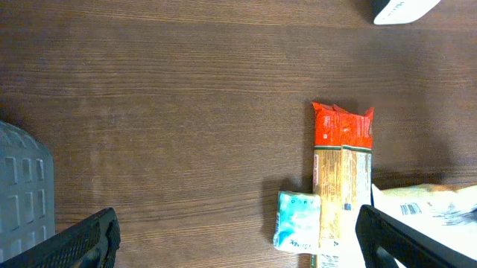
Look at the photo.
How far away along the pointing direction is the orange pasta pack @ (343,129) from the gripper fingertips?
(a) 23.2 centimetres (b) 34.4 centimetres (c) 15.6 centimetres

a

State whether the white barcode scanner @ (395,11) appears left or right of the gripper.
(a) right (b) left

a

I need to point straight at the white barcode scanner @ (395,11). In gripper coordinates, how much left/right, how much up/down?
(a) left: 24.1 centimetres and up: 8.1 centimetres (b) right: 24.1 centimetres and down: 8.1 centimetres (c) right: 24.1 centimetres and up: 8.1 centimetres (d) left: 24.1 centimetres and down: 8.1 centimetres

c

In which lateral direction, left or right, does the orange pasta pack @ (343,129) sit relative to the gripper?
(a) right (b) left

a

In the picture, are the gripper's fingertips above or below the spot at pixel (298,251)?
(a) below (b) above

b

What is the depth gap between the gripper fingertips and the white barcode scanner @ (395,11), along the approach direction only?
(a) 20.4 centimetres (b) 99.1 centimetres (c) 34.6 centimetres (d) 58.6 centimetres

c

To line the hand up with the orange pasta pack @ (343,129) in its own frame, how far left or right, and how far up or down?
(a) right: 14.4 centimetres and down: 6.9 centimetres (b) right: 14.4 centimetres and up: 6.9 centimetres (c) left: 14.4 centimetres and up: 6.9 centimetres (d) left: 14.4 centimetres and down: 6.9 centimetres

a

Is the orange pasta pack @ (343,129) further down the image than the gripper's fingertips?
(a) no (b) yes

a

